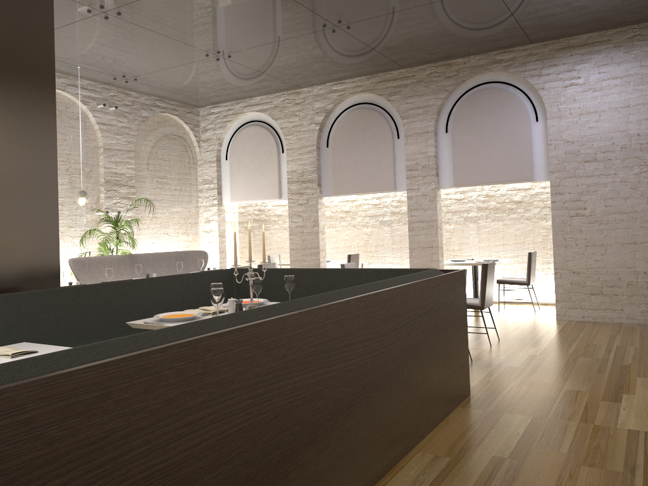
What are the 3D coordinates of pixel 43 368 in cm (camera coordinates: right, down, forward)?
(-75, 40, 150)

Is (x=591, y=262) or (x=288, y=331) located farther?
(x=591, y=262)

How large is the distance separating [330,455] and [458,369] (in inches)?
75.5

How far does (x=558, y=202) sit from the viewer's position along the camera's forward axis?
7716 mm

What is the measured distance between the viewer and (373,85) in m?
9.14

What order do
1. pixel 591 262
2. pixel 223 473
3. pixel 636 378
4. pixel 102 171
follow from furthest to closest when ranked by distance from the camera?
1. pixel 102 171
2. pixel 591 262
3. pixel 636 378
4. pixel 223 473

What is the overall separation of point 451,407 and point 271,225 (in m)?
8.35

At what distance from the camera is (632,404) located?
4.03 meters

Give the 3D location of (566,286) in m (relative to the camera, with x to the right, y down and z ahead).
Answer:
(3.32, 0.91, 7.66)

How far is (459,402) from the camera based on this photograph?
414 cm

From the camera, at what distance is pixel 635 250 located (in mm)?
7247

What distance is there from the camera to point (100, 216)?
8834mm

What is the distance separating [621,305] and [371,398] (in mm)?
5741

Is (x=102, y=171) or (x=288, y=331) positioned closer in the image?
(x=288, y=331)

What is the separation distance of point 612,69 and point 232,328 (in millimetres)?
7188

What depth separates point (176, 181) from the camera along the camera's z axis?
10.3 meters

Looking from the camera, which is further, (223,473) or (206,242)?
(206,242)

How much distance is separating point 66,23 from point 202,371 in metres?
6.05

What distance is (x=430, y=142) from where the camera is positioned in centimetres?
865

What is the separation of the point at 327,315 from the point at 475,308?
13.4 ft

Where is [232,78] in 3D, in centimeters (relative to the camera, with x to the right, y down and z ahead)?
(-148, -228, 909)

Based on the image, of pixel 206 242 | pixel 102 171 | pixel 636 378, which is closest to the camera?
pixel 636 378

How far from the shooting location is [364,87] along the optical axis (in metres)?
9.23
